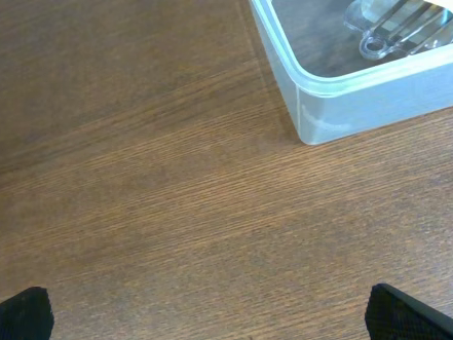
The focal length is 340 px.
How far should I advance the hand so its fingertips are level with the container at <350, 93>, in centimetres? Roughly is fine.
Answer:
9 cm.
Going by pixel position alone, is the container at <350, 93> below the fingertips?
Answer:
No.
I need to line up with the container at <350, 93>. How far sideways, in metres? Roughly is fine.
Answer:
Right: 0.07 m.
